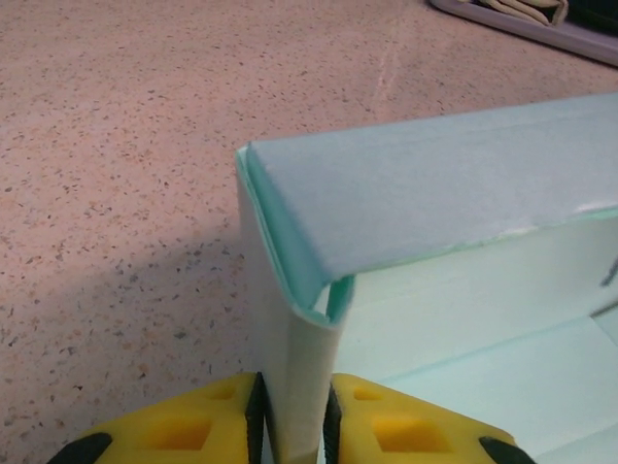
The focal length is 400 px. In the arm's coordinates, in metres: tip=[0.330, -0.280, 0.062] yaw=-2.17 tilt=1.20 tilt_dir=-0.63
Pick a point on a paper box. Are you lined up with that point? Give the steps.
Paper box: pixel (440, 299)
Going straight down, the gripper lands at: (293, 394)
Offset right in the image ≈ 0.050 m
Offset up in the image ≈ 0.040 m
Image right, in the arm's axes = (cos(yaw), sin(yaw)) = (cos(-2.17), sin(-2.17)) = (-0.564, -0.826)
Image up, in the arm's axes = (-sin(yaw), cos(yaw)) = (0.826, -0.564)
Move = offset right × image right + offset up × image up = 0.050 × (-0.564, -0.826) + 0.040 × (0.826, -0.564) = (0.005, -0.064) m
Goal = tip + move = (0.330, -0.280) + (0.005, -0.064) = (0.335, -0.344) m
Length of the move = √(0.005² + (-0.064)²) = 0.064 m
Lined up (within 0.02 m)? 0.064 ≥ 0.02, so no
